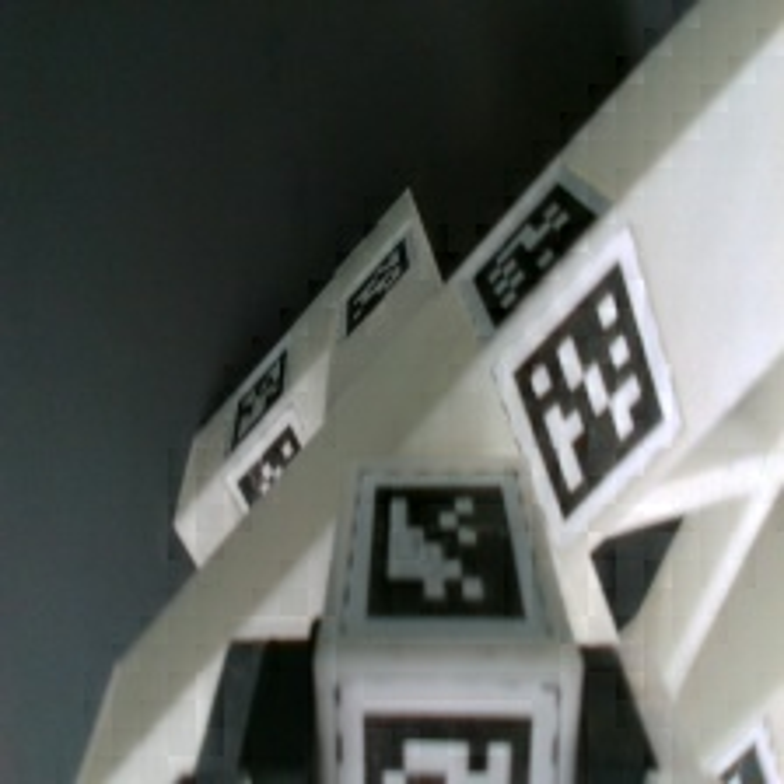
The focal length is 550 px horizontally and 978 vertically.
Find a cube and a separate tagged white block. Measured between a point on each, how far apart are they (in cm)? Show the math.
Cube: pixel (446, 652), depth: about 6.2 cm
Separate tagged white block: pixel (586, 390), depth: about 9.4 cm
Offset in the image plane: about 3.1 cm
Depth offset = 9.4 - 6.2 = 3.2 cm
Distance = sqrt(offset in the image plane^2 + depth offset^2) = sqrt(3.1^2 + 3.2^2) = 4.5 cm
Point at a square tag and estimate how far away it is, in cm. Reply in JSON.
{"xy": [372, 292], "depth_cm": 15.3}
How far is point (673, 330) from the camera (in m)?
0.09
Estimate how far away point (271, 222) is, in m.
0.18
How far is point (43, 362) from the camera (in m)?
0.19
